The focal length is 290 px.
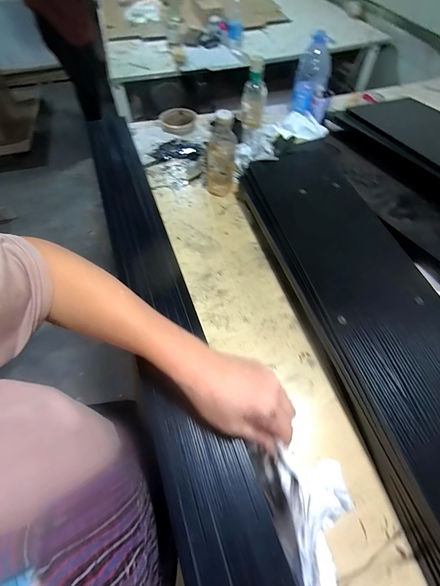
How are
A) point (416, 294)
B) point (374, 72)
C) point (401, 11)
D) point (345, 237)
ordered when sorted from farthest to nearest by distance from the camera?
point (374, 72)
point (401, 11)
point (345, 237)
point (416, 294)

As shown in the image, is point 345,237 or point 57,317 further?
point 345,237

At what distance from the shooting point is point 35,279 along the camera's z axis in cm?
26.5

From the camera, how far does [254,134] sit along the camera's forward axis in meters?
0.816

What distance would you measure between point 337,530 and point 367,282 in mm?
412

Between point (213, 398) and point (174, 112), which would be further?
point (174, 112)

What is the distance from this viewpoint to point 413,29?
52.18 inches

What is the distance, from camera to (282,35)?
1480 mm

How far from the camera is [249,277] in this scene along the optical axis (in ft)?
2.193

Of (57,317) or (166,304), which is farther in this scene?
(166,304)

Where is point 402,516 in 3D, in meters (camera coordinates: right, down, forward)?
(0.274, 0.336, 0.428)

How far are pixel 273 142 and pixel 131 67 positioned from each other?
1020 mm

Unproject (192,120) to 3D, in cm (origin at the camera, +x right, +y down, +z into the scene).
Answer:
(-9.5, -61.0, 100.7)

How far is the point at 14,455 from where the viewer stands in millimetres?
177

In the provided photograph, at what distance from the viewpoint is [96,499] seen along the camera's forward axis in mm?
209

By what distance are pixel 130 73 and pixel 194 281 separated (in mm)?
1293

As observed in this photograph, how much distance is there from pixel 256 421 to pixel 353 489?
32.5 centimetres

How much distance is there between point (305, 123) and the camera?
0.963 m

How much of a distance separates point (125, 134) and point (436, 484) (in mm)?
919

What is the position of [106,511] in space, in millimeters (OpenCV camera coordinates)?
(-85, 163, 212)

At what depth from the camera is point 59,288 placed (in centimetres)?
27.4

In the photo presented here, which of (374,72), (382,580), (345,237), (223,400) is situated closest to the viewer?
(223,400)

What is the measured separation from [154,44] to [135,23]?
29.4cm
